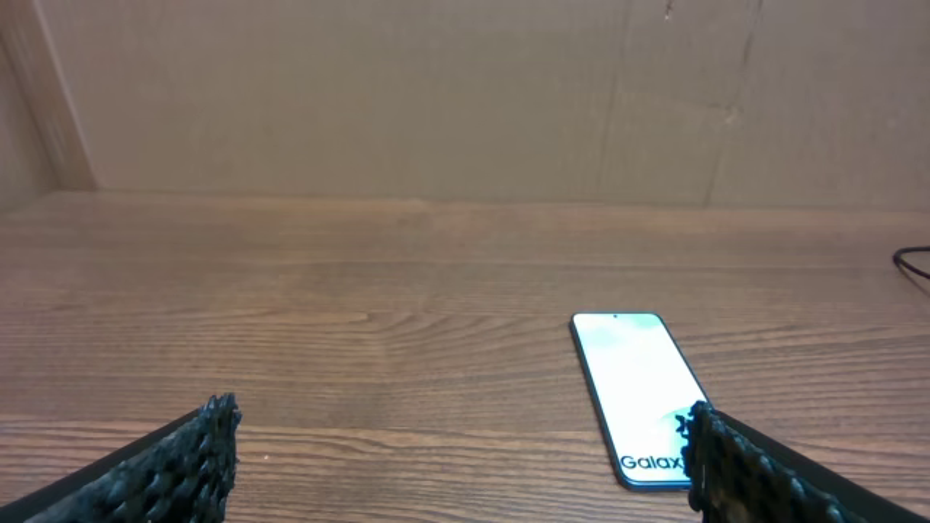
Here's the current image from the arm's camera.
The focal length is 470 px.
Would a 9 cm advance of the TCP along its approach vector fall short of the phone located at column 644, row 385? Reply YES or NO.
YES
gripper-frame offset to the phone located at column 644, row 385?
right by 4.9 in, down by 5.8 in, forward by 7.3 in
